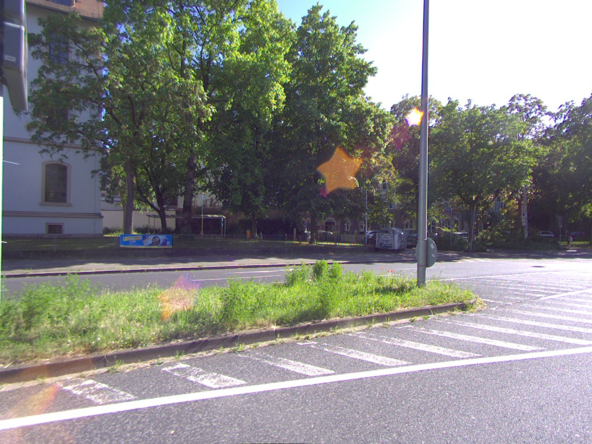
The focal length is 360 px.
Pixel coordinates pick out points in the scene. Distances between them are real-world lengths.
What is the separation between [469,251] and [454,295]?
20.3 m

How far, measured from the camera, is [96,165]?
21984 millimetres

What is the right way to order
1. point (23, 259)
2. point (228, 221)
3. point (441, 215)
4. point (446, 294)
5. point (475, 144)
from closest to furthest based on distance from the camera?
point (446, 294) < point (23, 259) < point (475, 144) < point (228, 221) < point (441, 215)

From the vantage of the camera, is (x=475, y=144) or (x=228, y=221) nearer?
(x=475, y=144)

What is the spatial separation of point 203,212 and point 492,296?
39.6 meters

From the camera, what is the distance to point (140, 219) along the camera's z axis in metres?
45.6

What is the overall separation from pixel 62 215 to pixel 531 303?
23063 mm

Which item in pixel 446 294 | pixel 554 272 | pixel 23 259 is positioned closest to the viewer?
pixel 446 294

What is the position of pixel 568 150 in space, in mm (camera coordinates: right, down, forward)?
(30010, -7582, 41926)

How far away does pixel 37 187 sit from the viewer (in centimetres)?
2038

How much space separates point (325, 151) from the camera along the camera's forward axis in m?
23.6

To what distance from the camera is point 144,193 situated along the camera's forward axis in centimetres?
2858

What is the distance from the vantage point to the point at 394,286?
7287mm

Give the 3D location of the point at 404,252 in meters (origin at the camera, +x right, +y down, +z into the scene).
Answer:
(6.71, 1.81, 22.93)

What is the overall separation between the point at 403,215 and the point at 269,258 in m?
56.6

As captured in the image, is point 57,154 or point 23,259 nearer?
point 23,259

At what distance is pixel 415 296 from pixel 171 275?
7893mm

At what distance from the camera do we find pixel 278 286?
7.12 m

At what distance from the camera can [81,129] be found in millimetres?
17418

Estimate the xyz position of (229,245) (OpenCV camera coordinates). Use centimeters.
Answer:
(-371, 127, 2001)

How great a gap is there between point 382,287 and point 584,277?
26.8ft

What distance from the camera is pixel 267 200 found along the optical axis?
27260mm

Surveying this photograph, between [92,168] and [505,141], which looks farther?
[505,141]
